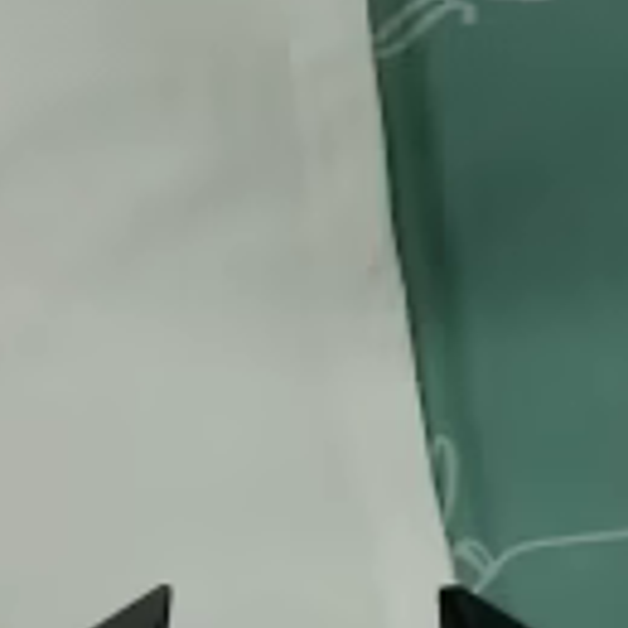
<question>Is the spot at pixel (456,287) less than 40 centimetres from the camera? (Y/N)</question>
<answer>Y</answer>
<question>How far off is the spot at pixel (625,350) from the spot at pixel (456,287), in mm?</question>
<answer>The estimated distance from the spot at pixel (625,350) to the spot at pixel (456,287) is 39 millimetres.</answer>
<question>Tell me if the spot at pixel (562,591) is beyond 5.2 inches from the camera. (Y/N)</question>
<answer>Y</answer>
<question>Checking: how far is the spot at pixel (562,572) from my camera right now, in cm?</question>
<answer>The spot at pixel (562,572) appears at a camera distance of 24.3 centimetres.</answer>
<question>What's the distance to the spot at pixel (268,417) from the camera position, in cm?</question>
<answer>The range from the camera to the spot at pixel (268,417) is 27.7 centimetres.</answer>
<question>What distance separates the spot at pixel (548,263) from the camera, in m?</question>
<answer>The distance between the lens and the spot at pixel (548,263) is 0.236 metres.</answer>
